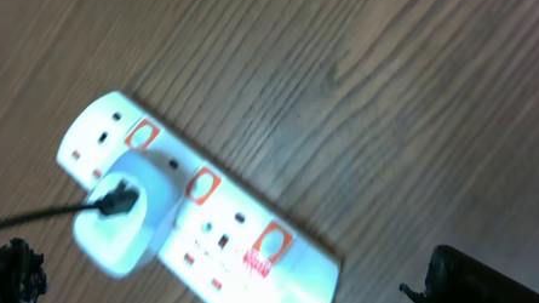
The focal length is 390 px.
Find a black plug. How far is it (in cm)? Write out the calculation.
Pixel: (116, 203)
Opposite edges: (103, 213), (135, 188)
Size in pixels = sqrt((135 - 103)^2 + (213 - 188)^2) = 41 px
Actual size ≈ 2.4 cm
Distance = focal length * actual size / size in pixels = 390 * 2.4 / 41 = 22.8 cm
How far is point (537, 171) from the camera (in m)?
0.21
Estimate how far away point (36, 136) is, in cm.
32.3
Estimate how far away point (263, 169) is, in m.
0.26
